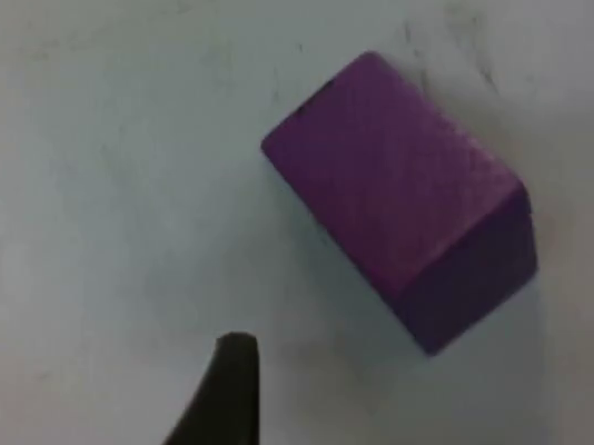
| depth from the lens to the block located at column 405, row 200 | 12.1 cm |
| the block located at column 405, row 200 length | 6.1 cm |
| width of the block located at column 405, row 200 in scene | 3.0 cm |
